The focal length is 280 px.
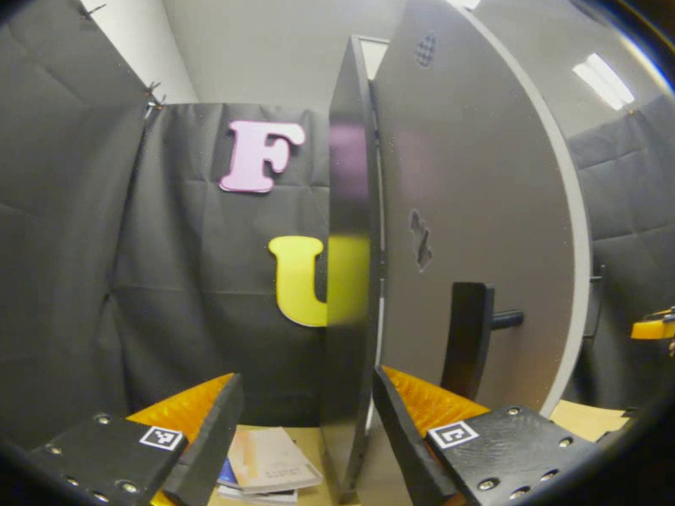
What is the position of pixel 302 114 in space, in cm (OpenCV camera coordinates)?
(-12.9, -66.4, 100.7)

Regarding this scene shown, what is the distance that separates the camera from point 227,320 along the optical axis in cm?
77.8

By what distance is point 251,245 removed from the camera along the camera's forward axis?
853 mm

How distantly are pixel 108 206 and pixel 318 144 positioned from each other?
2.674ft

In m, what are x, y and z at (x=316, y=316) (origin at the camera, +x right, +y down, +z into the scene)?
(-0.063, 0.232, 0.851)

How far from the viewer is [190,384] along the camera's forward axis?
68.4cm

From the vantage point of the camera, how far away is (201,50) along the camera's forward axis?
4.305 feet

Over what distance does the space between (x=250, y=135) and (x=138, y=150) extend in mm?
462

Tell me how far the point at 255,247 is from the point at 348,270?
0.473 metres

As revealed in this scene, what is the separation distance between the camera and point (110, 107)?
1.746ft

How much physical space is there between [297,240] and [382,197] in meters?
0.552

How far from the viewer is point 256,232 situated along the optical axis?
2.847ft

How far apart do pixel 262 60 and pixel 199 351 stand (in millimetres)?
2258

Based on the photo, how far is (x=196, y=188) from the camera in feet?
2.712

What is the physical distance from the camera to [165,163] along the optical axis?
79.6 cm

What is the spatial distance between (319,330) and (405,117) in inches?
29.21

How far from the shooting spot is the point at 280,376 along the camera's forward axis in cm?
79.6

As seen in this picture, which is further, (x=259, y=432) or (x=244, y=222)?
(x=244, y=222)

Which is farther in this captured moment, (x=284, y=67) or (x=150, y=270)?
(x=284, y=67)

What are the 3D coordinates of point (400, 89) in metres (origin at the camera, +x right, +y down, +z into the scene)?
(0.095, -0.246, 0.298)

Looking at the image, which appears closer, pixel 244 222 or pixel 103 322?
pixel 103 322
